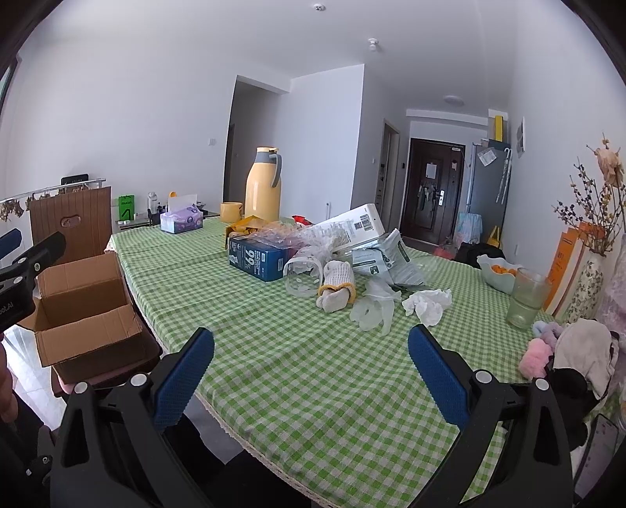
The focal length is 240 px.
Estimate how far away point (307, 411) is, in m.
0.18
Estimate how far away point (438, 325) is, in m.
0.34
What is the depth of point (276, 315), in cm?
34.1
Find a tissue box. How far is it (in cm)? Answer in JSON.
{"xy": [182, 220], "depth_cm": 71.8}
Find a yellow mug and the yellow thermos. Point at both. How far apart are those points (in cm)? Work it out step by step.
Yellow mug: at (230, 211), depth ≈ 92.9 cm
Yellow thermos: at (262, 185), depth ≈ 85.1 cm
Offset in the image plane ≈ 16.6 cm
Depth offset = 92.9 - 85.1 = 7.8 cm
Total distance = sqrt(offset in the image plane^2 + depth offset^2) = sqrt(16.6^2 + 7.8^2) = 18.3 cm
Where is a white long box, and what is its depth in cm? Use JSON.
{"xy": [353, 230], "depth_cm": 49.1}
